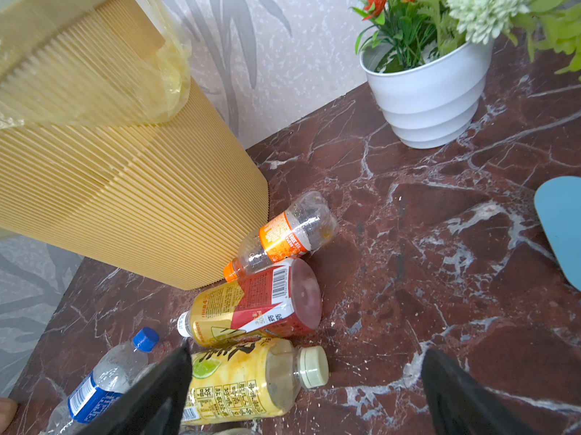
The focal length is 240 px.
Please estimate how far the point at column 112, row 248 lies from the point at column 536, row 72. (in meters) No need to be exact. about 0.54 m
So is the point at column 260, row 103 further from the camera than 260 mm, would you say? yes
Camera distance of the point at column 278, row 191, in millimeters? about 427 mm
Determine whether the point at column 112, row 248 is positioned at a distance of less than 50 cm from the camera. yes
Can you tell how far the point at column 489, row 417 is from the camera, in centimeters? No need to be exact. about 6 cm
